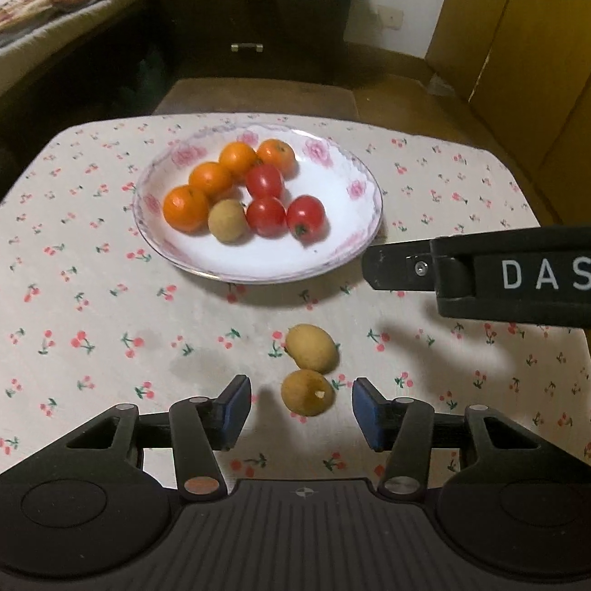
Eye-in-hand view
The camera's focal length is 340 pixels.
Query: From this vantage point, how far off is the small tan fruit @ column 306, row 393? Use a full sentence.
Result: Seen from the camera, the small tan fruit @ column 306, row 393 lies at a depth of 18.0 cm.
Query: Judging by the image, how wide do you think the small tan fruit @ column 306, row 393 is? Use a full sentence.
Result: The estimated width of the small tan fruit @ column 306, row 393 is 3.1 cm.
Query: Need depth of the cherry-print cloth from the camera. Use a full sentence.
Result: The cherry-print cloth has a depth from the camera of 19.3 cm.
